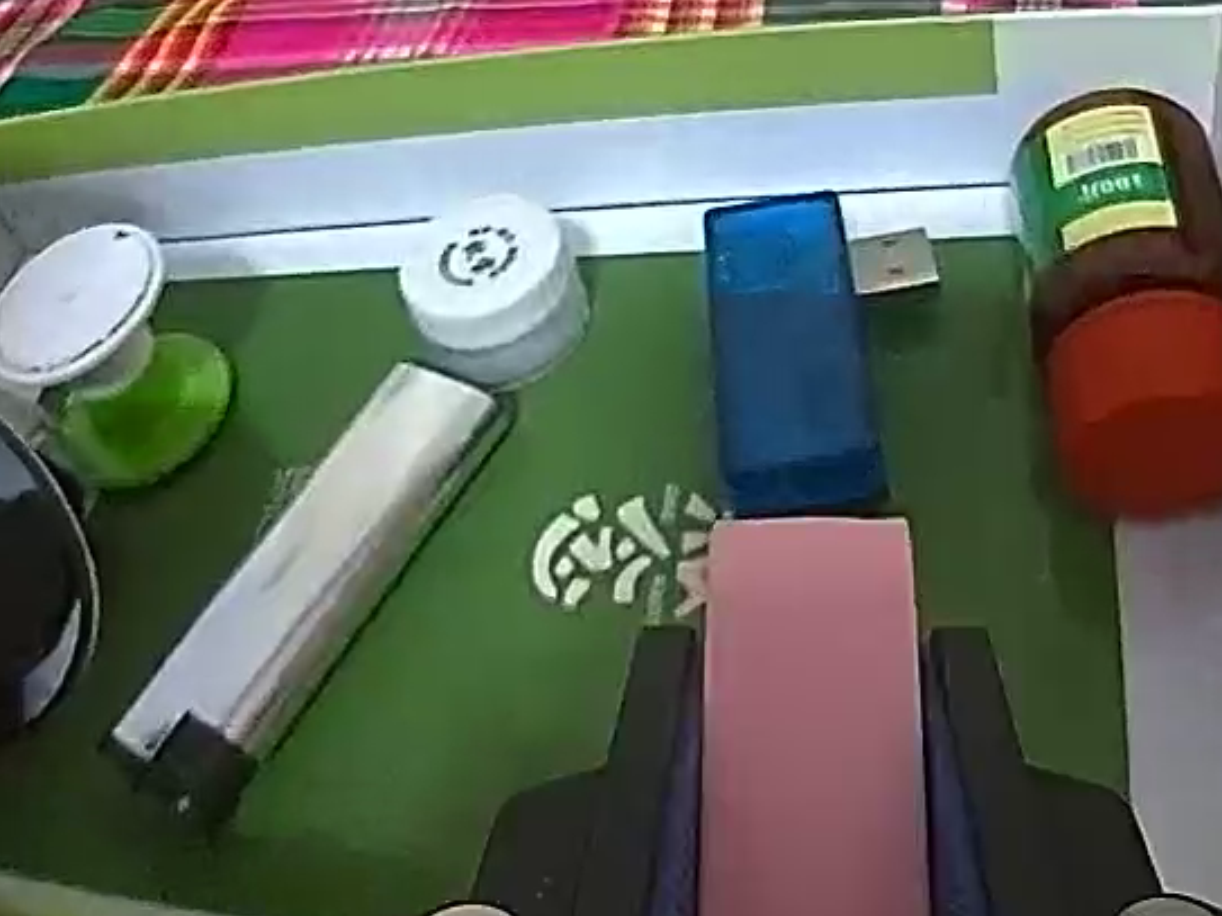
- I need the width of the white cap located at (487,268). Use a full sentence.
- For the white cap located at (487,268), the width is 2.7 centimetres.
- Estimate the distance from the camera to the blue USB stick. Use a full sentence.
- The range from the camera to the blue USB stick is 18.5 centimetres.
